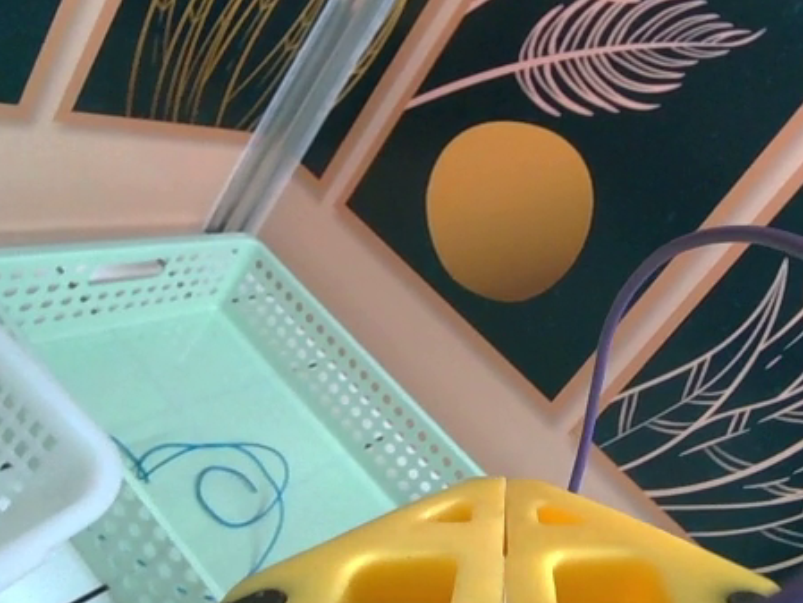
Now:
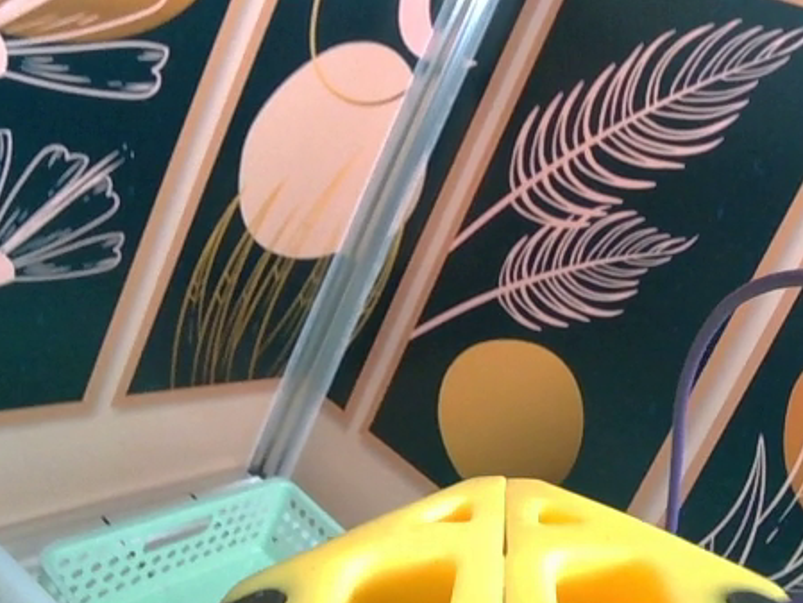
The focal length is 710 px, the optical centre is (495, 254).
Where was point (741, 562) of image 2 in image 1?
[733, 387]
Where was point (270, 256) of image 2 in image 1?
out of view
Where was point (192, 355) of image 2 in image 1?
[154, 80]
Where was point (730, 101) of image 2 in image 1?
out of view
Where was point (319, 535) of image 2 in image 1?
[285, 301]
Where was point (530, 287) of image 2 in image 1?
[555, 65]
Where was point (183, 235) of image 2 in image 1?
out of view
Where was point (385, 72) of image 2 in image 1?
out of view
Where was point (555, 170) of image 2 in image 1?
out of view
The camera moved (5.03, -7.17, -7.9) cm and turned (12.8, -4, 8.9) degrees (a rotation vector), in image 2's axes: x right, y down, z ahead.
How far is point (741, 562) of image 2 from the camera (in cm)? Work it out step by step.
In image 1: (733, 387)
Lens distortion: small
With the camera's turn undone = (733, 387) rotated by (-12.8, 4, -8.9) degrees = (840, 520)
Disparity in x = 840 - 741 = 99 px
Pixels from centre = 840 - 495 = 345 px
Depth = (focal length * move right - pixels from centre * move ahead) / disparity = (710 * 5.03 - 345 * (-7.9)) / 99 = (3571.3 - (-2725.5)) / 99 = 6296.8 / 99 = 63.6 cm
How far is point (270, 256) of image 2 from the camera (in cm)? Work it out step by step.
In image 1: out of view, so can't triangulate
Depth by eye ~ 76.1 cm
